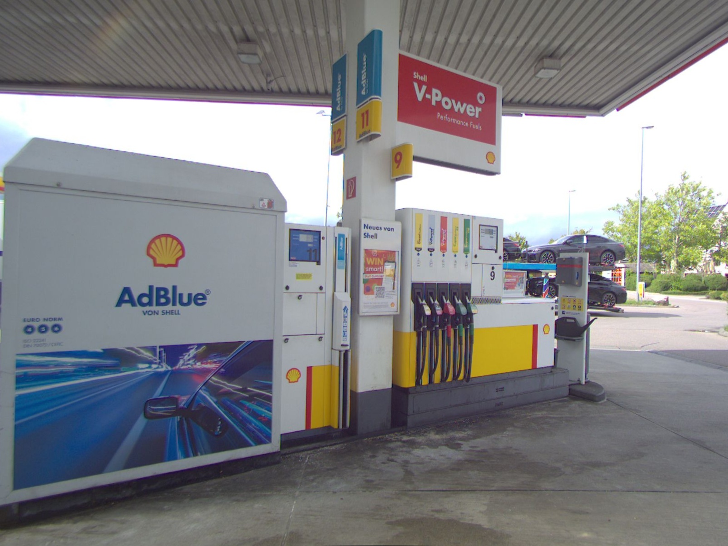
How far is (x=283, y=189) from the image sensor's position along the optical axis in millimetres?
3660

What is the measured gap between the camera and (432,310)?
4351 millimetres

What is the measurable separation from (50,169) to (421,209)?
2.99m

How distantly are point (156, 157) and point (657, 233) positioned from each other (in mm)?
67054

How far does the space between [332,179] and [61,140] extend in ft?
6.45

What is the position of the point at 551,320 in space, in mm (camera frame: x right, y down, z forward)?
(2406, 578, 5652)

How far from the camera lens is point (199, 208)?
3.33m

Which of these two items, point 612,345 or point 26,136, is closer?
point 26,136

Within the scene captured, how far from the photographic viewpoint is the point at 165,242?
3205 mm

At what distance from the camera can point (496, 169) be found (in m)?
5.32

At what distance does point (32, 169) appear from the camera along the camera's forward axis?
2.80 metres

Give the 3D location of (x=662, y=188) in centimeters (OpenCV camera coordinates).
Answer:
(4001, -1091, 5847)

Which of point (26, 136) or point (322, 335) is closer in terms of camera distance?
point (26, 136)

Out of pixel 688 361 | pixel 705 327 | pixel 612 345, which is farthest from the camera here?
pixel 705 327

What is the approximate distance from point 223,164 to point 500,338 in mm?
3468

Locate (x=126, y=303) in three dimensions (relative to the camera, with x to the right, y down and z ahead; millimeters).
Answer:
(-1594, 198, 3078)

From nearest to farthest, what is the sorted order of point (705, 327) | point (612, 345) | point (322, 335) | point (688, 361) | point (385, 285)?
point (322, 335), point (385, 285), point (688, 361), point (612, 345), point (705, 327)

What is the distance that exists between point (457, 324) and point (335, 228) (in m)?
1.63

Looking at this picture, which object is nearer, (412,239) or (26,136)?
(26,136)

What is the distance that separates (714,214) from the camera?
59671 millimetres

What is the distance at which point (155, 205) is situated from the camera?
3169mm

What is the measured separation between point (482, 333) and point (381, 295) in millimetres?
1395

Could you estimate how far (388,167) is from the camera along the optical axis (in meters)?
4.34
